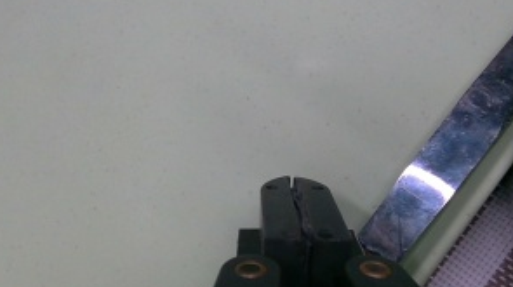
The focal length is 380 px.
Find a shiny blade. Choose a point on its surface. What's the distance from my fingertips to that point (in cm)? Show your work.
Where the fingertips would meet: pixel (290, 207), depth ≈ 11.2 cm
Shiny blade: pixel (461, 141), depth ≈ 10.7 cm
Forward = object depth - fingertip depth = 10.7 - 11.2 = -0.5 cm
Right of the fingertips ≈ 4.8 cm
Down from the fingertips ≈ -1.9 cm
Straight-line distance = sqrt(forward^2 + right^2 + down^2) = sqrt((-0.5)^2 + 4.8^2 + (-1.9)^2) = 5.2 cm
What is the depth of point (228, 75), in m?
0.138
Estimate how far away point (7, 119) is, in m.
0.154
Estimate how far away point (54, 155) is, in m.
0.143
